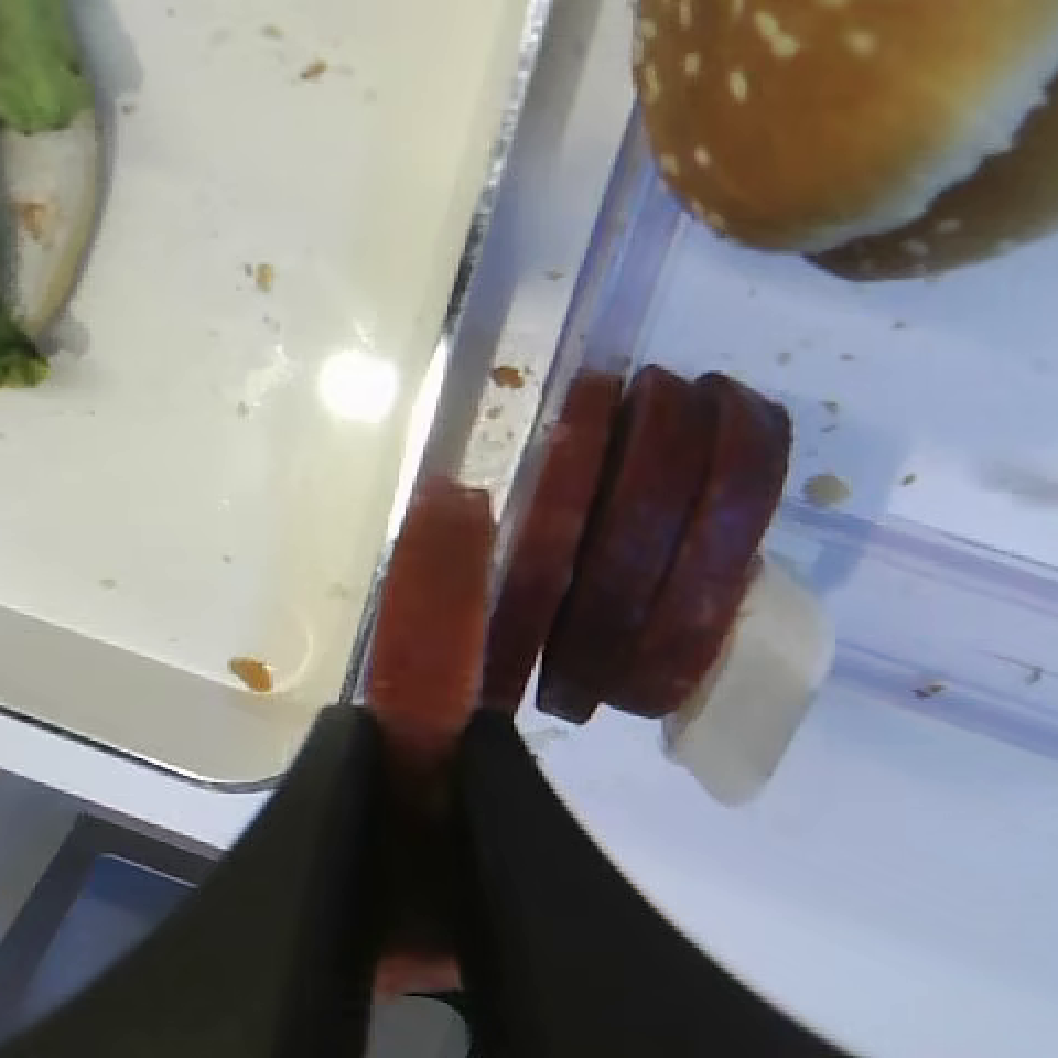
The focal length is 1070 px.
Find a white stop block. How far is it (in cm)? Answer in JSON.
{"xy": [743, 682], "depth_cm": 17.1}
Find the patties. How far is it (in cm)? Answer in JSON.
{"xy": [655, 549], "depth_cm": 16.0}
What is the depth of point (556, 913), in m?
0.078
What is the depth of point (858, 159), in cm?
10.3
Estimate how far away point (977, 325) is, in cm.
19.5
